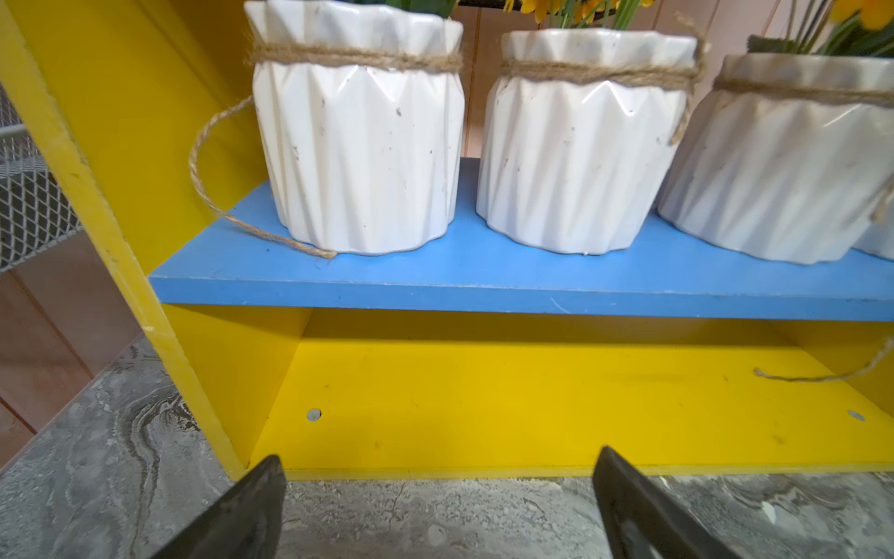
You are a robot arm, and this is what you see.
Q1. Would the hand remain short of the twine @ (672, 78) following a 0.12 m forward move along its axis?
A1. no

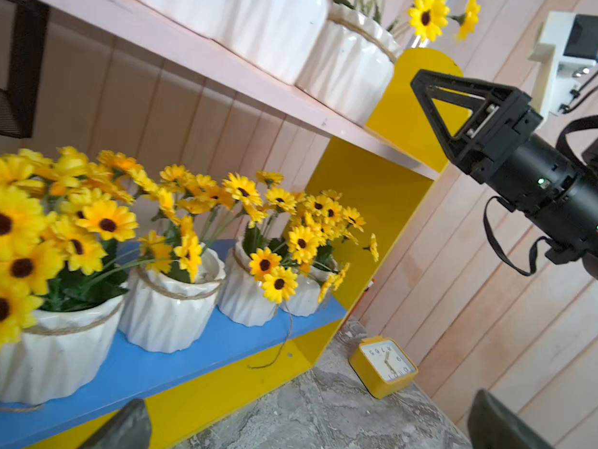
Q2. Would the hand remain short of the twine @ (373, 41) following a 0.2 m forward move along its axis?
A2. yes

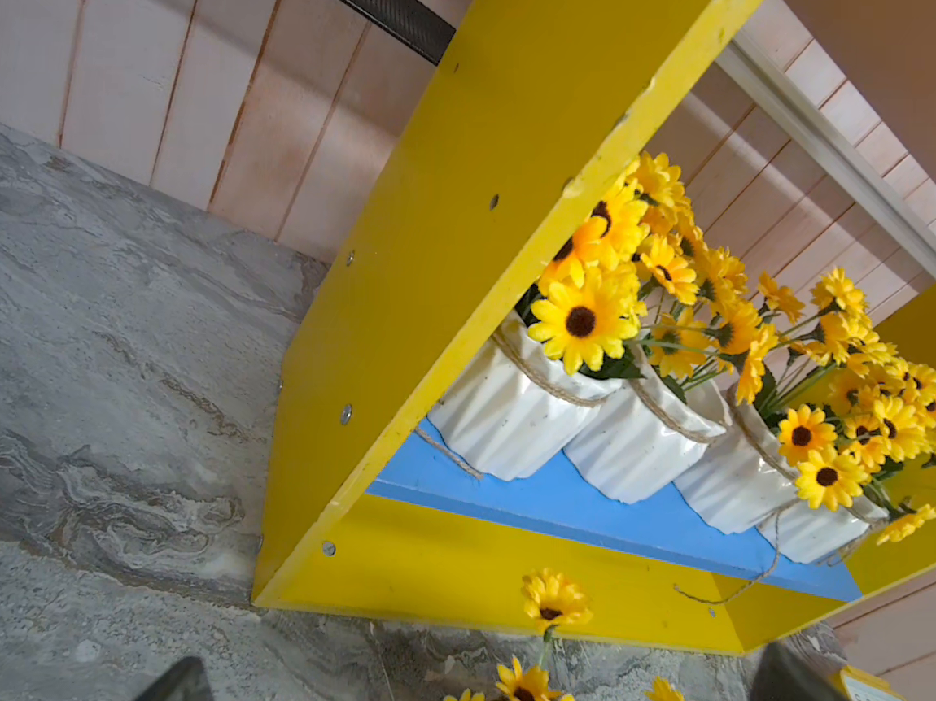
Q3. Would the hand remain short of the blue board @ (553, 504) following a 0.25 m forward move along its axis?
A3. no

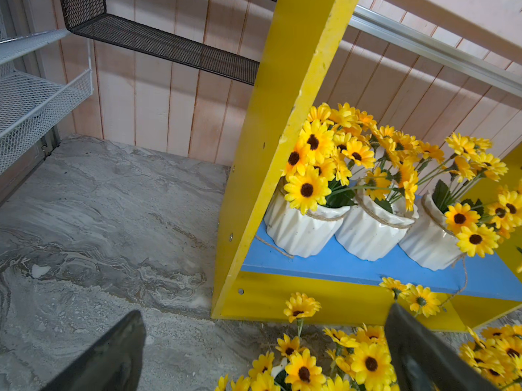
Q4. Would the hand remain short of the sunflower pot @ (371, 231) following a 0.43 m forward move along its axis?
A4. no

